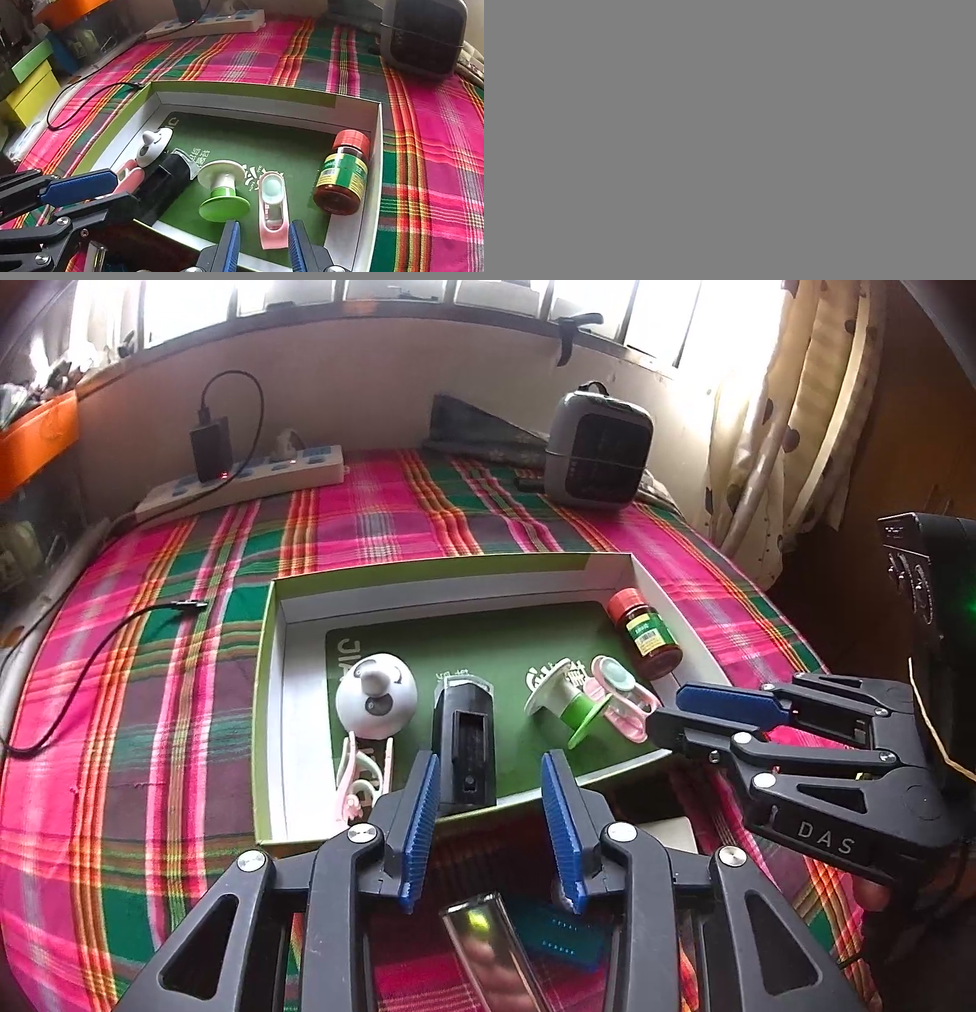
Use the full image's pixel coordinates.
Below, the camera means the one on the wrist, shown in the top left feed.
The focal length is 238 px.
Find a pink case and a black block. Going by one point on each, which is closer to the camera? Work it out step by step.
Pink case: at (272, 214), depth ≈ 14.3 cm
Black block: at (165, 185), depth ≈ 16.6 cm
Compare the depths: 14.3 < 16.6
Closer to the camera: pink case
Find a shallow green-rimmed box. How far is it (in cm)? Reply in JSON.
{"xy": [263, 95], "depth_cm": 20.7}
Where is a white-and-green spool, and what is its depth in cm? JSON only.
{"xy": [222, 194], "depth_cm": 15.0}
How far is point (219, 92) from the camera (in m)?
0.221
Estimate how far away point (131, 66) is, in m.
0.370
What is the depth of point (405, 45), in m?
0.234
